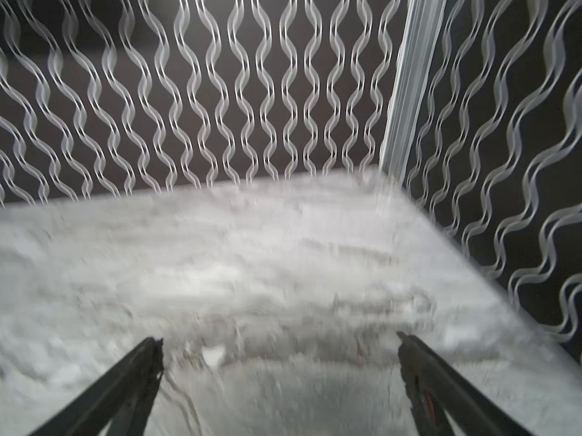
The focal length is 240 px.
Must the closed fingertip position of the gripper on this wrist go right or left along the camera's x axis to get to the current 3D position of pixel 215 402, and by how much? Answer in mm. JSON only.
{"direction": "left", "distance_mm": 55}

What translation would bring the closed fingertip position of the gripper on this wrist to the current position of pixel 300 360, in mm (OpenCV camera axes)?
(13, 70, 123)

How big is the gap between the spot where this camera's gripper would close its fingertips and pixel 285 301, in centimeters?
17.3

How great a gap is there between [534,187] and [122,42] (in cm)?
57.8

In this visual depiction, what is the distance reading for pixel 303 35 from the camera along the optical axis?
1.292 ft

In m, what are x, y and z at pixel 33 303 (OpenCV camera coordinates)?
(-0.291, 0.091, 0.264)

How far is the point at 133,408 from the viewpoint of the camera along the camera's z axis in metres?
0.08

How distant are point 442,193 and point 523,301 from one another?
175 mm

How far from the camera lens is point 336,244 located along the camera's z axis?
1.087 feet

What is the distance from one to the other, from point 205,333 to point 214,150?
336mm

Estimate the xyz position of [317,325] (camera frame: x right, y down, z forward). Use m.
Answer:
(0.025, 0.099, 0.244)

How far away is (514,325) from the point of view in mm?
243

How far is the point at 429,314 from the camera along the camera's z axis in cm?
25.1

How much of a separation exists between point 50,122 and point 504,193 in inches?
27.50

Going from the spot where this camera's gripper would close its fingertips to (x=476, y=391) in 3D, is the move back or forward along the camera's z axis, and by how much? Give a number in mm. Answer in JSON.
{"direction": "back", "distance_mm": 26}

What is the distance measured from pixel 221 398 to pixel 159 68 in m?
0.45

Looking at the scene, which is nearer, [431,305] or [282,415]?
[282,415]

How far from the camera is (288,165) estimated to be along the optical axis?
0.51m

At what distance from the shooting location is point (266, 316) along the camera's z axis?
25.2cm

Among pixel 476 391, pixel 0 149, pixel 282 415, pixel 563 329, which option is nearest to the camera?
pixel 476 391

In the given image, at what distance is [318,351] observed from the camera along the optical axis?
0.739 feet

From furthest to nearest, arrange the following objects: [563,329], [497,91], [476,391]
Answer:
[497,91] > [563,329] > [476,391]

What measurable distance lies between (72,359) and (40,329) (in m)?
0.06

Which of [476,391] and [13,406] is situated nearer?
[476,391]

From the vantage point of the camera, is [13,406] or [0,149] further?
[0,149]

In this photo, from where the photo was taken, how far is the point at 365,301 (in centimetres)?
26.4

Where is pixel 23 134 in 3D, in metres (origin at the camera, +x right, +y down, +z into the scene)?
(-0.473, -0.138, 0.404)
